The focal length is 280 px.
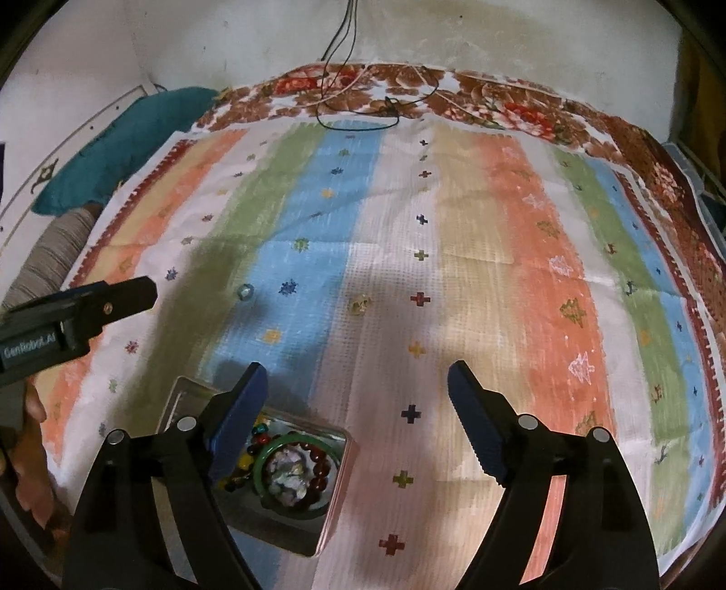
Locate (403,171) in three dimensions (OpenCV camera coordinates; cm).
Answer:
(6.4, -19.8, 40.9)

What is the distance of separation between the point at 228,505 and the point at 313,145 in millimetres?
564

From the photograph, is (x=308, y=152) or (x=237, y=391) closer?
(x=237, y=391)

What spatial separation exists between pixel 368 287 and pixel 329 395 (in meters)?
0.116

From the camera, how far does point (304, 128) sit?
1.737 feet

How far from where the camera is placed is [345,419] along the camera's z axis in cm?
21.8

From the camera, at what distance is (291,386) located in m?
0.237

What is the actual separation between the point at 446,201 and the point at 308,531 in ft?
1.335

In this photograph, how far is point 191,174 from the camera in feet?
1.556

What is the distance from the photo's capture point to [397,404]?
220 mm

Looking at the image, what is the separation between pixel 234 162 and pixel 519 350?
0.570 meters

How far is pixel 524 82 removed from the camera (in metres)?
0.562

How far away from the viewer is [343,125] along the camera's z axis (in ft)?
1.715

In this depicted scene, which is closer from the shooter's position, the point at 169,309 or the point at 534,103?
the point at 169,309

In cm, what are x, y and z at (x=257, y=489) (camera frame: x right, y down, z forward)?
(-8.1, 14.8, 16.7)

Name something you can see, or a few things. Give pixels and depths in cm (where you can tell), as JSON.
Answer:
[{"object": "green bangle", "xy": [261, 457]}, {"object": "small metal tin", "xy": [337, 490], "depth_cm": 17.9}]

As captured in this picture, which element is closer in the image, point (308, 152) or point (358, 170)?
point (358, 170)

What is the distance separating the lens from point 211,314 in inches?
11.17
